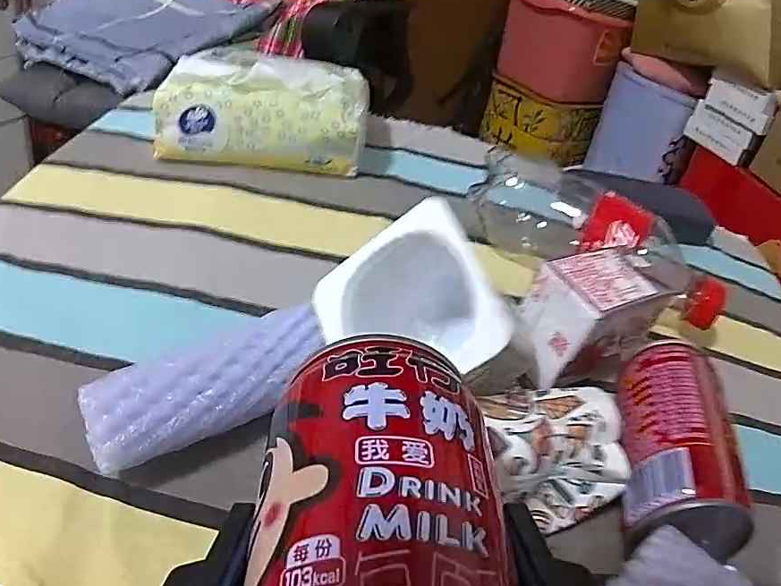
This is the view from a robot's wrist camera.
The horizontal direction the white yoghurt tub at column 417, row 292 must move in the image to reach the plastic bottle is right.
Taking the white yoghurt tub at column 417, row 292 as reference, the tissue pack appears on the left side in the photo.
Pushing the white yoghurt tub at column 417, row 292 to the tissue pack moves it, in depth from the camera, farther
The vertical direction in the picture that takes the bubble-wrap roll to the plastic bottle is up.
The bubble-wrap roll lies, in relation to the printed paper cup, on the left side of it in the image.
